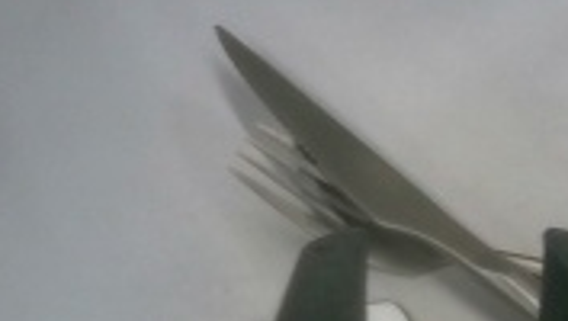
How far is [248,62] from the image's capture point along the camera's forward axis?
0.738 ft

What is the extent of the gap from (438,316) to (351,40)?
0.347 ft

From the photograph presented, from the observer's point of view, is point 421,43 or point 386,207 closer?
point 386,207

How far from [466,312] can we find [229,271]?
69mm

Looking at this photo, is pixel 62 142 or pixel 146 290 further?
pixel 62 142

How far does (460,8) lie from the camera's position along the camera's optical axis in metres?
0.239

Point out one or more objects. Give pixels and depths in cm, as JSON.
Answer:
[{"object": "knife", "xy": [351, 165], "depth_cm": 19.4}]

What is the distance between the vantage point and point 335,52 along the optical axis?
24.1 cm

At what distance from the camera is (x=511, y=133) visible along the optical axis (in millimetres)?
204

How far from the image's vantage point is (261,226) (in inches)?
8.22

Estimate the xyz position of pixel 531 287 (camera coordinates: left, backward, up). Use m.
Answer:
(-0.063, -0.168, -0.032)

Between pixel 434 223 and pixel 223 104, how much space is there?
0.090 meters

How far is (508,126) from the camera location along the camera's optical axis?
0.676ft

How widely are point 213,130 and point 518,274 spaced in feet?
0.364

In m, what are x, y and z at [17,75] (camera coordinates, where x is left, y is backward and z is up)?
(0.094, -0.273, 0.030)

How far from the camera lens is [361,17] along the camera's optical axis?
248mm

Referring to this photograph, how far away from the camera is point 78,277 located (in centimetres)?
21.6

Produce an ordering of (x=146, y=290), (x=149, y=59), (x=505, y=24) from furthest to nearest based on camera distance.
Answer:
(x=149, y=59) → (x=505, y=24) → (x=146, y=290)
